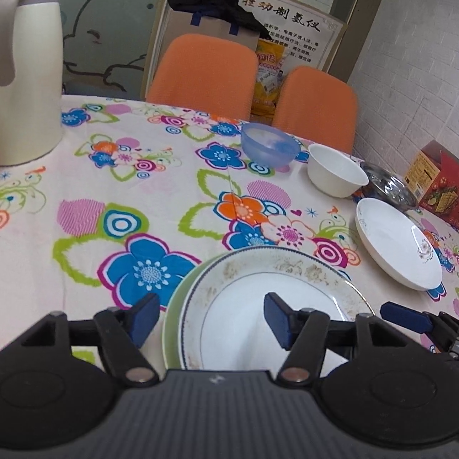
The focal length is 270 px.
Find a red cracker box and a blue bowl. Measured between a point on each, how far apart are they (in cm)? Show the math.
Red cracker box: at (444, 186), depth ~ 48.2 cm
Blue bowl: at (265, 148), depth ~ 36.8 cm
Offset in the image plane ~ 50.4 cm
Depth offset = 48.2 - 36.8 = 11.4 cm
Total distance = sqrt(offset in the image plane**2 + depth offset**2) = sqrt(50.4**2 + 11.4**2) = 51.7 cm
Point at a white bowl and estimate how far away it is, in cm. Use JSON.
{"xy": [324, 172], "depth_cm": 37.4}
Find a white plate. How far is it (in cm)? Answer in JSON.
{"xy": [225, 332], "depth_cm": 19.6}
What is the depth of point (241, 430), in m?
0.042
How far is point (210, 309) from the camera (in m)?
0.198
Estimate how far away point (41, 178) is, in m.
0.264
